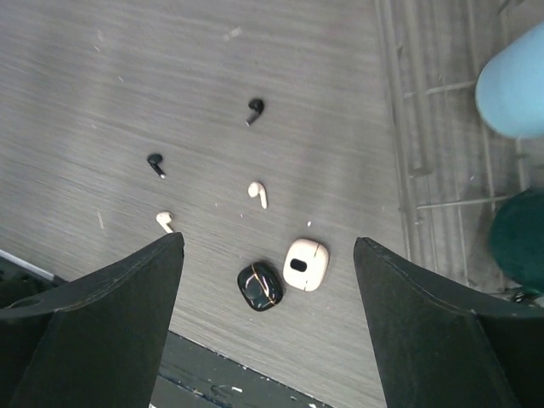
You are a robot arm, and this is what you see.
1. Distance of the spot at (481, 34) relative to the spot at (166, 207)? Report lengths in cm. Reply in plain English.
Straight-line distance, the spot at (166, 207) to the spot at (481, 34): 39.3 centimeters.
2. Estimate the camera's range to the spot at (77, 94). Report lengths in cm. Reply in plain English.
From where the picture was taken, the spot at (77, 94) is about 44.4 centimeters away.
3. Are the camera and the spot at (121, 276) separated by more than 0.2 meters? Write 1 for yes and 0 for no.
0
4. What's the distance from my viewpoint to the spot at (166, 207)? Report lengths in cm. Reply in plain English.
From the lens, the spot at (166, 207) is about 41.8 centimeters away.
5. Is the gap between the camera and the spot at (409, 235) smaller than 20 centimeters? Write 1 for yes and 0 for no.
0
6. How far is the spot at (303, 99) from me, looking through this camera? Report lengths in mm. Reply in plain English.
The estimated depth of the spot at (303, 99) from the camera is 372 millimeters.
